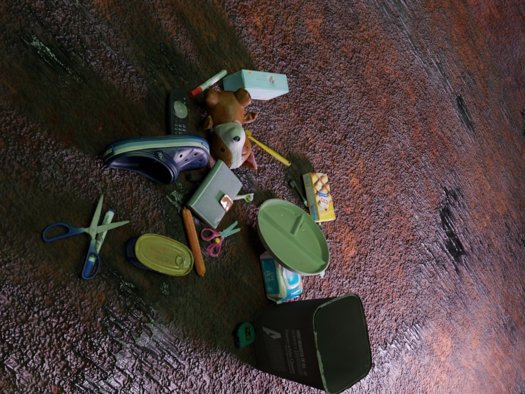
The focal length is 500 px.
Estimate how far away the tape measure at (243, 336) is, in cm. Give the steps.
Edge pixels: (243, 322), (243, 347)
True size ≈ 6.0 cm
Apparent size = 347 − 322 = 25 px
Distance = focal length × true size / apparent size = 500 × 6.0 / 25 = 120.0 cm
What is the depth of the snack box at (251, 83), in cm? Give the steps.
Edge pixels: (222, 81), (288, 88)
True size ≈ 17.3 cm
Apparent size = √((288 − 222)² + (88 − 81)²) = 66 px
Distance = focal length × true size / apparent size = 500 × 17.3 / 66 = 131.1 cm
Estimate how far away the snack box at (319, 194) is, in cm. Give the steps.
Edge pixels: (314, 172), (323, 222)
True size ≈ 14.4 cm
Apparent size = √((323 − 314)² + (222 − 172)²) = 51 px
Distance = focal length × true size / apparent size = 500 × 14.4 / 51 = 141.2 cm
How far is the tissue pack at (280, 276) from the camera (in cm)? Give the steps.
Edge pixels: (268, 253), (277, 303)
True size ≈ 13.1 cm
Apparent size = √((277 − 268)² + (303 − 253)²) = 51 px
Distance = focal length × true size / apparent size = 500 × 13.1 / 51 = 128.4 cm
